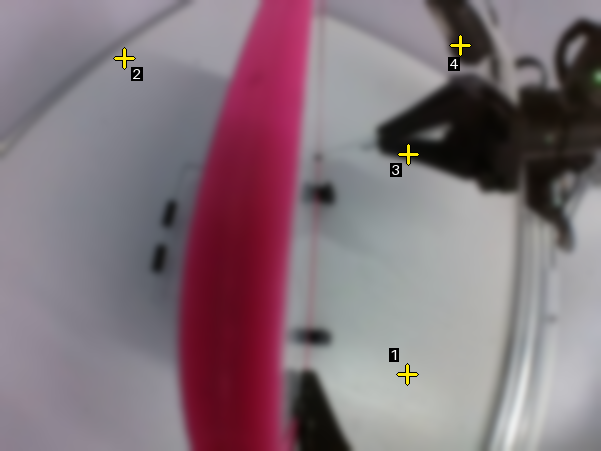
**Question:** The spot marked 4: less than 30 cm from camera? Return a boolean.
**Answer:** true

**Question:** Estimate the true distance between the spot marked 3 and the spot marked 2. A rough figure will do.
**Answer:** 45 cm

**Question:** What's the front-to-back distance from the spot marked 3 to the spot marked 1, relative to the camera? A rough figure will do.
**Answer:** 6 cm

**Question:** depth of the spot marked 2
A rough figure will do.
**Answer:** 41 cm

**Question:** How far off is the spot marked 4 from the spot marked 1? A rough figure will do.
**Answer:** 30 cm

